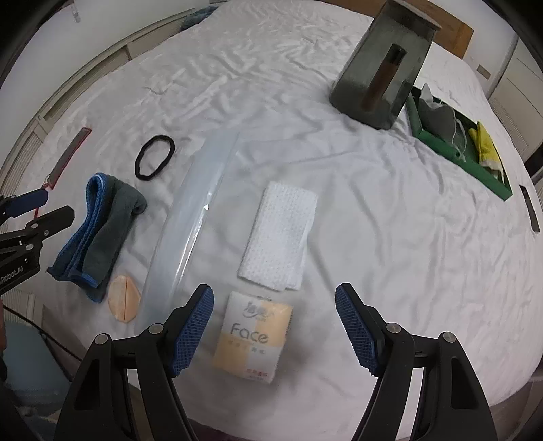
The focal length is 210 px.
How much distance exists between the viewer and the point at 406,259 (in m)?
0.209

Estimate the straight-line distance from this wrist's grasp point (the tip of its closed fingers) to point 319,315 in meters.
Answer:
0.086

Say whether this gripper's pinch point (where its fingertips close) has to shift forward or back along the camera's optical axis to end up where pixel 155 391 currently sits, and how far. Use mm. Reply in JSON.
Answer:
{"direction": "back", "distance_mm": 87}

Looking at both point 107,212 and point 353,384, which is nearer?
point 353,384

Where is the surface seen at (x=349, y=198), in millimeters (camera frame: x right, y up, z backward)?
(89, 39, -236)

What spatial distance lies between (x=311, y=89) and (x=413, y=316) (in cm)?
39.6

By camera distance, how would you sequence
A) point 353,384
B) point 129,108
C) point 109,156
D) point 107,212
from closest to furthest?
point 353,384 < point 107,212 < point 109,156 < point 129,108

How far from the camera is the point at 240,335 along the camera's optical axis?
167 mm

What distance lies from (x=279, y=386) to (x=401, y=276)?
0.173 meters

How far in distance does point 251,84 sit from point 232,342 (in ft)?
1.340

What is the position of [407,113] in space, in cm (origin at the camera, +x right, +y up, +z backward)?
(28.6, 25.3, -33.4)

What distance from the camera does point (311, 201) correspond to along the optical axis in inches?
9.09

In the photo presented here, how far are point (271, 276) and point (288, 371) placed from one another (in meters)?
0.097

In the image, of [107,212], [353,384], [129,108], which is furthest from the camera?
[129,108]

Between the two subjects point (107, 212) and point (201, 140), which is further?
point (201, 140)

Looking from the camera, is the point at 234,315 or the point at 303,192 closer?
the point at 234,315

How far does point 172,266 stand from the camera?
0.672 ft

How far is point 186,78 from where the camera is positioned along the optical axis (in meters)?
0.354

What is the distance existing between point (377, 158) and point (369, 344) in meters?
0.270

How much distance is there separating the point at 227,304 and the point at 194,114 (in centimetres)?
29.7

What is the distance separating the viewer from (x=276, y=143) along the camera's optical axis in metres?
0.267

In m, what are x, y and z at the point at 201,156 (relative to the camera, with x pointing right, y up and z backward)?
(-0.094, 0.100, -0.256)

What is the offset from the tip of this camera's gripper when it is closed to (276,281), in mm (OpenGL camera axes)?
(2, -11, -70)

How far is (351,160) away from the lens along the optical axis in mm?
259

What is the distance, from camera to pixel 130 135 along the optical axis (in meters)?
0.283

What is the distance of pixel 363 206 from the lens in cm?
23.3

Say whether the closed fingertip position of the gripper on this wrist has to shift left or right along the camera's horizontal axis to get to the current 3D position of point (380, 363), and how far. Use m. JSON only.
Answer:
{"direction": "right", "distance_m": 0.038}
